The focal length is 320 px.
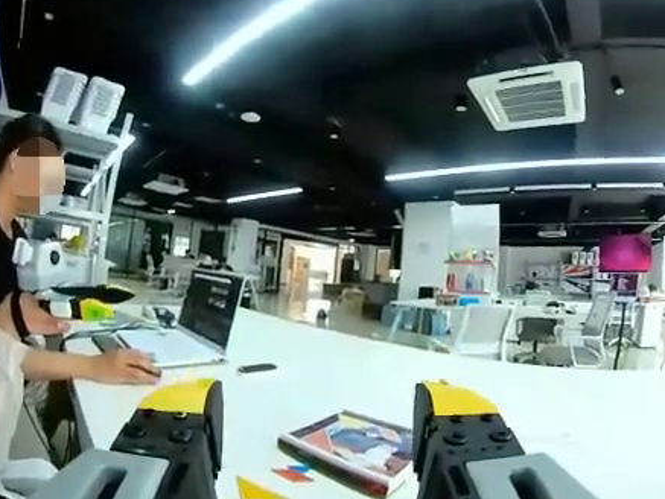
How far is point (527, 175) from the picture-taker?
376.2 centimetres

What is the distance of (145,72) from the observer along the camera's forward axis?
2.38 m

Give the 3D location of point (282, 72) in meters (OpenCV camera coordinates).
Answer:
(-0.423, -1.535, 2.470)

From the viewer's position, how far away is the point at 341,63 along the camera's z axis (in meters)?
2.29

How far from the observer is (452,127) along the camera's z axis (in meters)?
2.96

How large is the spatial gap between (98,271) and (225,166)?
3051 millimetres

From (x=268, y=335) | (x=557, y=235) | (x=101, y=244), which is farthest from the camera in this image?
(x=557, y=235)

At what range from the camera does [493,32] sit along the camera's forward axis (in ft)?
5.39

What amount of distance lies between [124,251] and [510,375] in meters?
5.99

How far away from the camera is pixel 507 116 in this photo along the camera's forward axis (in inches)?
87.42

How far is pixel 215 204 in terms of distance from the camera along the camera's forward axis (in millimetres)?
5044

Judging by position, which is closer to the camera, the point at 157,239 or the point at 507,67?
the point at 507,67

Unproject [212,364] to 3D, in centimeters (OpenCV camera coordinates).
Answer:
(-33.0, 32.3, 81.3)

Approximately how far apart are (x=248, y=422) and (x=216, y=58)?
242.3cm

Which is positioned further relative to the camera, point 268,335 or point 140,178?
point 140,178

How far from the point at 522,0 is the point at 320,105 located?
213.9 centimetres

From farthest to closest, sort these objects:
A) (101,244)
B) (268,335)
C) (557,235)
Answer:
1. (557,235)
2. (101,244)
3. (268,335)

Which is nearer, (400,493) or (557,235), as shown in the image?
(400,493)

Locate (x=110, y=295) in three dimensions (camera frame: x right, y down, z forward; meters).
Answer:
(-0.324, 0.072, 0.389)

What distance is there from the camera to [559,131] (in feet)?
8.14

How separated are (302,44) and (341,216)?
11.154 ft

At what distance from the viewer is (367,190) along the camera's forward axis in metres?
5.10

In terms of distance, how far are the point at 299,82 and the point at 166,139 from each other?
7.491ft
